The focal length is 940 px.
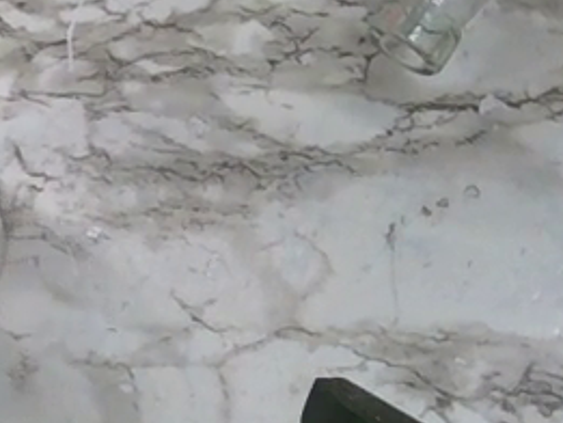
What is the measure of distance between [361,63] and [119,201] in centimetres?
12.2

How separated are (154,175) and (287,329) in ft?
0.308

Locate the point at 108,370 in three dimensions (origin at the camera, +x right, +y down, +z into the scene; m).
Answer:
(-0.078, 0.072, 0.418)

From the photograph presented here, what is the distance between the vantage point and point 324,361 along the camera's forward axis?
1.327 feet

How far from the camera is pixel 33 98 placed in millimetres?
453

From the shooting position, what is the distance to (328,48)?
1.422ft

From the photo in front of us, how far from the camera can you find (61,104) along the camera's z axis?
17.72 inches

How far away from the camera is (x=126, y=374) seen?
1.365 ft

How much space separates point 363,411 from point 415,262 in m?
0.281

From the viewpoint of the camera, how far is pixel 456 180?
0.412 m

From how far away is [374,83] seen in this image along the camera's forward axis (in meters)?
0.426

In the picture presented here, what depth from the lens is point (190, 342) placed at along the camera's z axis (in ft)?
1.361

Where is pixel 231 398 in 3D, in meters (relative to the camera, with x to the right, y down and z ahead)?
(-0.022, 0.081, 0.407)

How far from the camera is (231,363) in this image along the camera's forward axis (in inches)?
16.15

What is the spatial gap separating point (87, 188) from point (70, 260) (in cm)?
3.5

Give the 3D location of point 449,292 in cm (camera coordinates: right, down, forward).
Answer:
(6.5, 3.4, 40.3)
